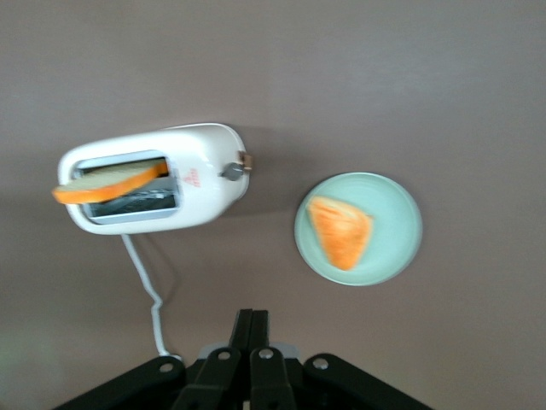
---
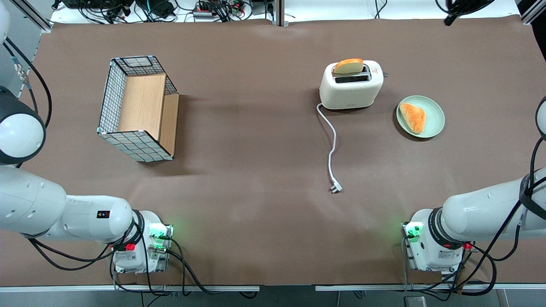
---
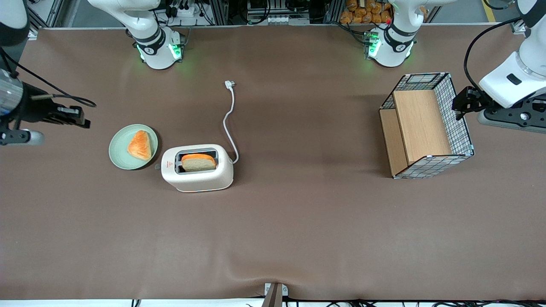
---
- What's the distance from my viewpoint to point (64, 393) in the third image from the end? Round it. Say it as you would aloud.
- Seventy-seven centimetres.
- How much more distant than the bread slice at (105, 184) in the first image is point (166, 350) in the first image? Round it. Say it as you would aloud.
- Thirty-two centimetres.
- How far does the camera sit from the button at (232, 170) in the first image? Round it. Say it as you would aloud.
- Forty-three centimetres.
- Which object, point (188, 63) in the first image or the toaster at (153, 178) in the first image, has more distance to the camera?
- Point (188, 63) in the first image.
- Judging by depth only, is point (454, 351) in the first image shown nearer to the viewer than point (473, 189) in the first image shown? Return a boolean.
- False
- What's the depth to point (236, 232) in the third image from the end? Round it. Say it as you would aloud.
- Sixty centimetres.
